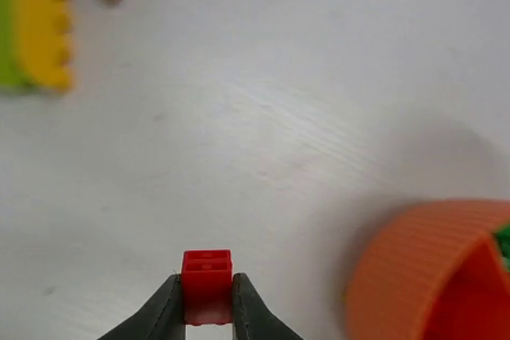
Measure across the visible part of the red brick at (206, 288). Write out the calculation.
Actual size ~ 2.6 cm
Edge pixels: (206, 250), (206, 324)
Size in the image = 324 - 250 = 74 px
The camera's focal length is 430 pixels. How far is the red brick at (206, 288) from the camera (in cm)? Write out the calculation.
Distance from the camera = focal length * actual size / size in the image = 430 * 2.6 / 74 = 15.1 cm
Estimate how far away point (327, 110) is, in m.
0.277
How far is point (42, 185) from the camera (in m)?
0.249
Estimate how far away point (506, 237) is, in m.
0.247
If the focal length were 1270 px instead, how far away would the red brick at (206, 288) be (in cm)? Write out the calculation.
Distance from the camera = focal length * actual size / size in the image = 1270 * 2.6 / 74 = 44.6 cm
